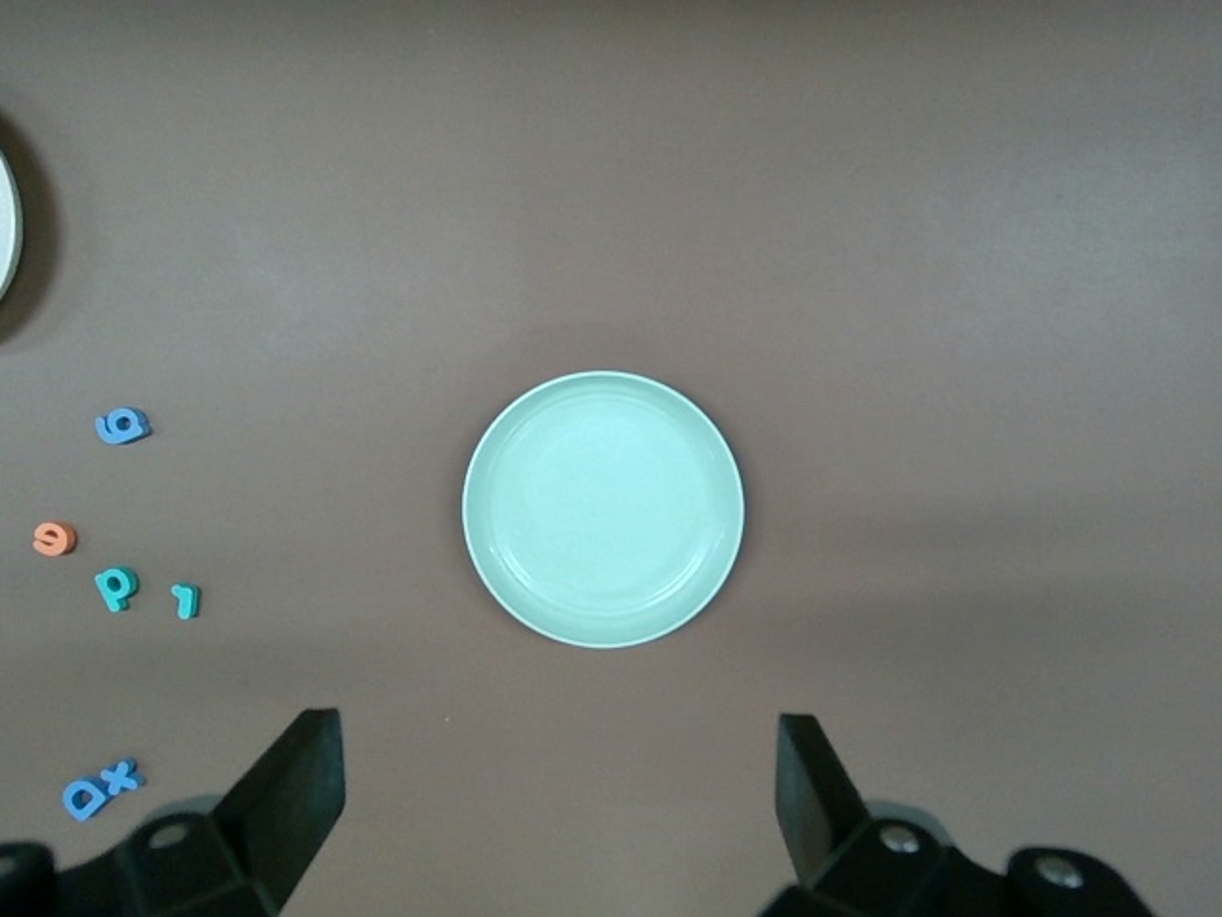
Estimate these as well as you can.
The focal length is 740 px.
(1) What is the depth value of the desk at (915, 228)?
A. 41 inches
B. 20 inches
C. 5 inches
D. 10 inches
Solution: B. 20 inches
(2) The green plate at (604, 511) width?
A. 5 inches
B. 8 inches
Solution: B. 8 inches
(3) What's the range from the camera to the green plate at (604, 511)?
A. 30 inches
B. 21 inches
Solution: B. 21 inches
